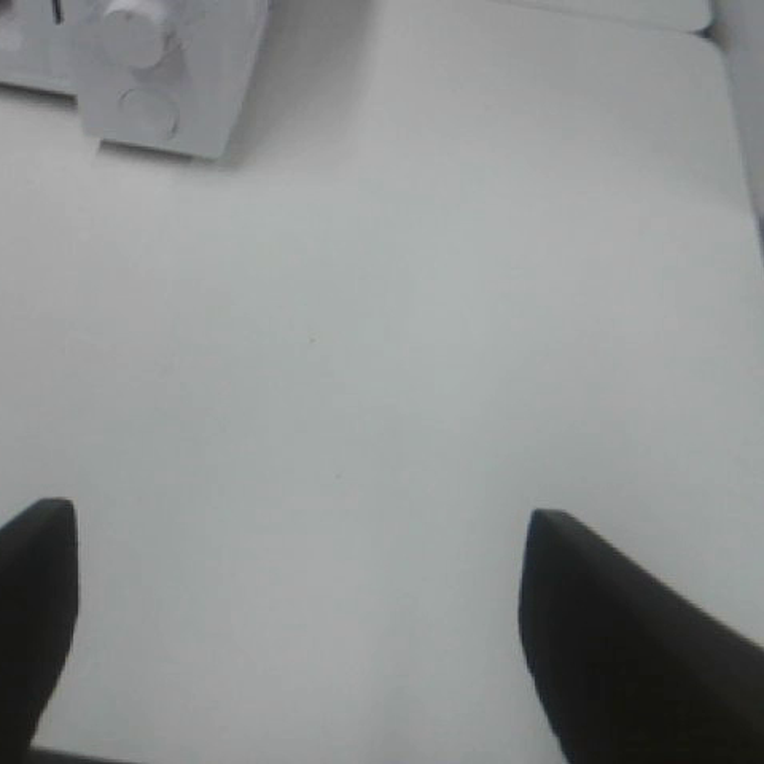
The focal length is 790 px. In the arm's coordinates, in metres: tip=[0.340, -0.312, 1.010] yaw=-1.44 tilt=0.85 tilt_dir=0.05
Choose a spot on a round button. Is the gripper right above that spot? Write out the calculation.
Round button: at (136, 27)
Going straight down, the gripper lands at: (239, 703)
Gap right in the picture: about -0.066 m
Gap up in the picture: about 0.316 m
Picture right, in the arm's axes = (cos(yaw), sin(yaw)) = (cos(-1.44), sin(-1.44)) = (0.130, -0.991)
Picture up, in the arm's axes = (-sin(yaw), cos(yaw)) = (0.991, 0.130)
Move = gap right * picture right + gap up * picture up = -0.066 * (0.130, -0.991) + 0.316 * (0.991, 0.130) = (0.305, 0.106) m
Target = tip + move = (0.340, -0.312) + (0.305, 0.106) = (0.645, -0.206) m
Distance to move = sqrt(0.305^2 + 0.106^2) = 0.323 m
Lined up (within 0.02 m)? 0.323 >= 0.02, so no
